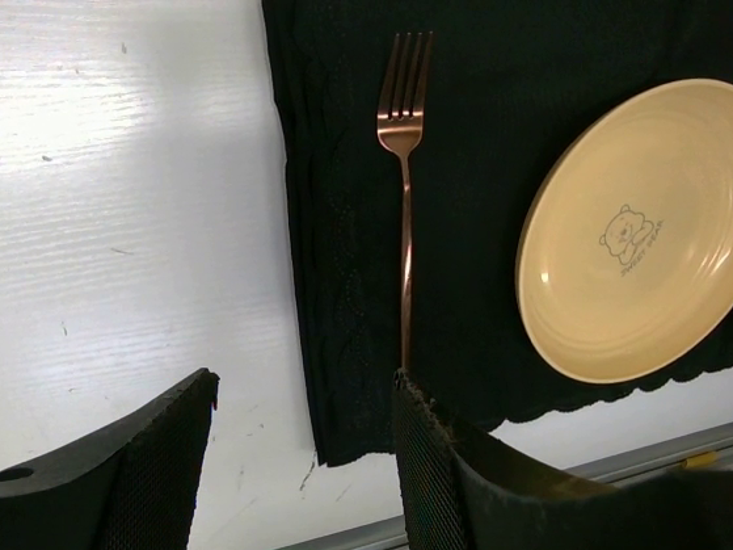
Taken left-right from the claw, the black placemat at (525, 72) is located 12.0 cm right.
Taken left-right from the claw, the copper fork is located 5.0 cm right.
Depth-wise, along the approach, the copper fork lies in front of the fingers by 18.8 cm.
